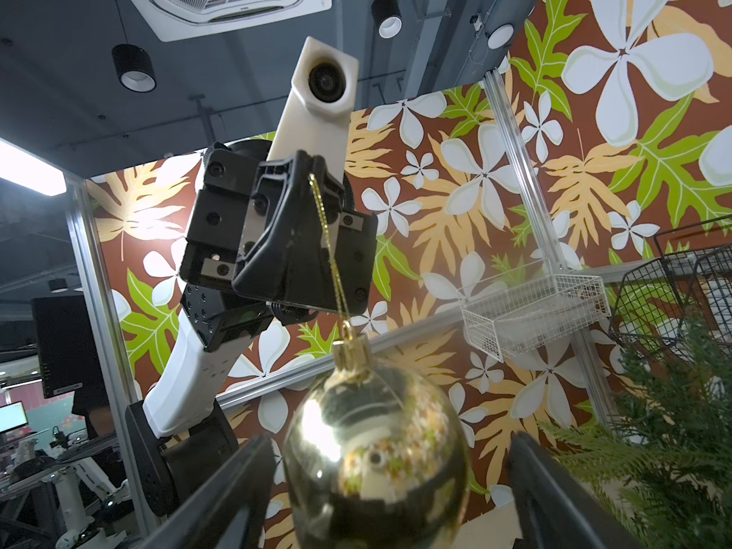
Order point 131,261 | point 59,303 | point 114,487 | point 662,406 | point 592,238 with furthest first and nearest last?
point 114,487, point 59,303, point 131,261, point 592,238, point 662,406

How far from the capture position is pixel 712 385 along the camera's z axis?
0.206 m

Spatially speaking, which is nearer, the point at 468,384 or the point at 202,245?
the point at 202,245

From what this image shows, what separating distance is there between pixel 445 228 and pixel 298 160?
0.709 m

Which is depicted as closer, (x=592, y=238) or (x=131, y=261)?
(x=592, y=238)

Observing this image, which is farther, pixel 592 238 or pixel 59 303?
pixel 59 303

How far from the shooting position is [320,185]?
11.2 cm

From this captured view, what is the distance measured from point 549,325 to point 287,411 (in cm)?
59.1

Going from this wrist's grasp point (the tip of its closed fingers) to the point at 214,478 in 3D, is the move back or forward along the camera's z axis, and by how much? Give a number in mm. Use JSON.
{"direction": "back", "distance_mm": 18}

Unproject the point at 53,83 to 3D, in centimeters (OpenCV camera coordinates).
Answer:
(-242.5, -139.6, 259.8)

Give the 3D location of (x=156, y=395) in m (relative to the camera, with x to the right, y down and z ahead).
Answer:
(-0.247, 0.135, 0.388)

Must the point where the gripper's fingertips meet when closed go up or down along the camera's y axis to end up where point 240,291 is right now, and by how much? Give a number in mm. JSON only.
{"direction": "up", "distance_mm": 42}

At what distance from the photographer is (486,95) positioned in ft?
2.662

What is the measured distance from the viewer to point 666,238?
1.606 feet

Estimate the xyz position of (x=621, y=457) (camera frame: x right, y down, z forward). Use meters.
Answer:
(0.176, 0.117, 0.198)

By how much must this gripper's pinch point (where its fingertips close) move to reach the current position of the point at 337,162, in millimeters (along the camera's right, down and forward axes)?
(-25, -118, 108)

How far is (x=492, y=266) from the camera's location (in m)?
0.770

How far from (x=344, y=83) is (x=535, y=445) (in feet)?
0.629

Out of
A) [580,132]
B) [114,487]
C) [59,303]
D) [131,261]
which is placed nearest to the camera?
[580,132]

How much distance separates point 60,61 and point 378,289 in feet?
10.564

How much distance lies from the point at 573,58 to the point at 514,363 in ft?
2.058

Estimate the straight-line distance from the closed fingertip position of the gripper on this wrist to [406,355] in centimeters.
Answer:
66.0

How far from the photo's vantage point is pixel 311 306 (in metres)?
0.167

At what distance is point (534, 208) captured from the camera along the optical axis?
770mm

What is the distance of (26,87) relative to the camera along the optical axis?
8.399 ft

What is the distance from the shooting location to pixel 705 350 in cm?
21.1

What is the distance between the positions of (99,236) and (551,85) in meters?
1.033
